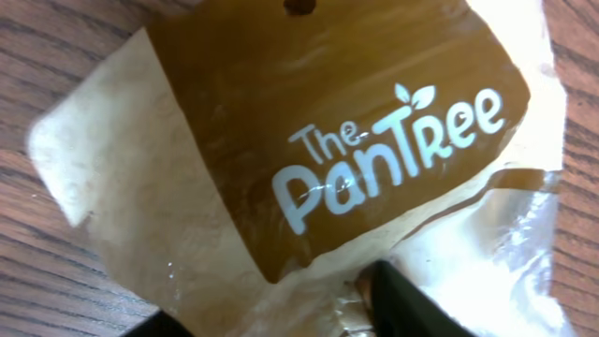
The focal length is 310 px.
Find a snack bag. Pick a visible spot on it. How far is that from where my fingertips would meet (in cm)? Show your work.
Where the fingertips would meet: pixel (297, 277), depth ≈ 9.5 cm
Snack bag: pixel (296, 140), depth ≈ 8.7 cm
Ahead = object depth − fingertip depth = 8.7 − 9.5 = -0.8 cm
Right of the fingertips ≈ 0.0 cm
Down from the fingertips ≈ -4.2 cm
Straight-line distance = √(ahead² + right² + down²) = √((-0.8)² + 0.0² + (-4.2)²) = 4.3 cm
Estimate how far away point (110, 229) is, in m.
0.084
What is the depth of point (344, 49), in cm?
8.6
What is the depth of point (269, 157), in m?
0.086
